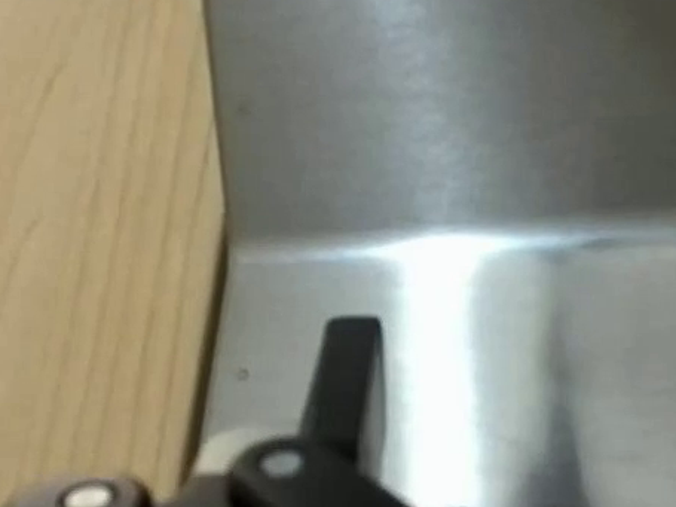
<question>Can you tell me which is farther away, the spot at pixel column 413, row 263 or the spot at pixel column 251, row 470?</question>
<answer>The spot at pixel column 413, row 263.</answer>
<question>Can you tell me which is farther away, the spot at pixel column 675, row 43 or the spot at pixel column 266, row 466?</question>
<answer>The spot at pixel column 675, row 43.</answer>
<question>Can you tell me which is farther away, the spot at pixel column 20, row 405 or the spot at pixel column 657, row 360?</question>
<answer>The spot at pixel column 20, row 405.</answer>
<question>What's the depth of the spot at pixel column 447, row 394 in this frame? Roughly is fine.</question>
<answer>Approx. 20 cm.</answer>
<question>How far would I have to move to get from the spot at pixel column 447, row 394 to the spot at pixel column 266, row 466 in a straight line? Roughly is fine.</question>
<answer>Approx. 9 cm.</answer>
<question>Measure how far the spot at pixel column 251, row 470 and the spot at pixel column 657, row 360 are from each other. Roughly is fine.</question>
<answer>Approx. 9 cm.</answer>
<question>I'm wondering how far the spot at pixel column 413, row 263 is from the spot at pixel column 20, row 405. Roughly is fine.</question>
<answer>Approx. 9 cm.</answer>
